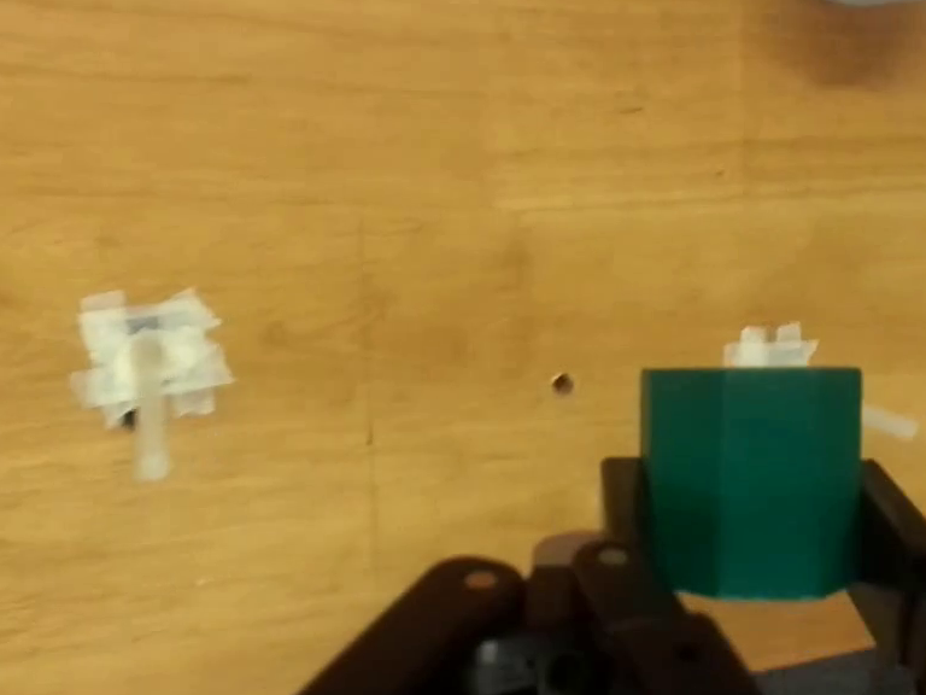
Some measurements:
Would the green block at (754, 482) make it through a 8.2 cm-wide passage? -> Yes
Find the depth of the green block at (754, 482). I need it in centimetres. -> 14.5 cm
